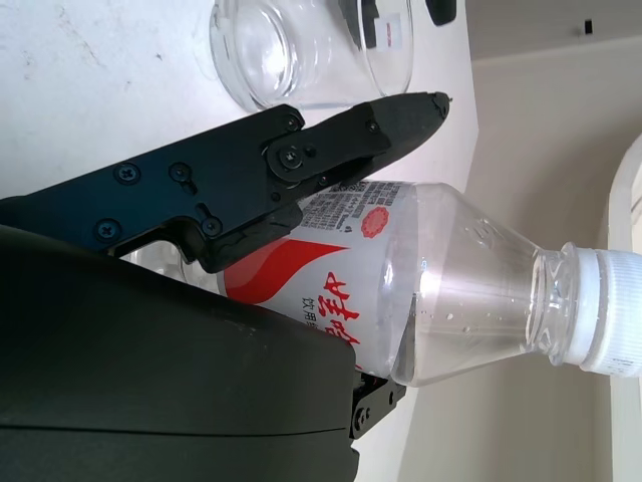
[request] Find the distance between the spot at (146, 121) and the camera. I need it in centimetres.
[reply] Looks like 16.3 cm.
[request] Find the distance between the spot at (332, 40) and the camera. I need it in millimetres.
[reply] About 268 mm from the camera.
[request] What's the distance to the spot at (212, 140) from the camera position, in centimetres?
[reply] 7.5 cm, roughly.
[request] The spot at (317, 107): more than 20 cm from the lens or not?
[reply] yes
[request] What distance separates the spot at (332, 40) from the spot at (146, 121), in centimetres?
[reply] Best guess: 15.7 cm.
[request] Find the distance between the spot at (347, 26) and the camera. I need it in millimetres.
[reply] I'd say 280 mm.
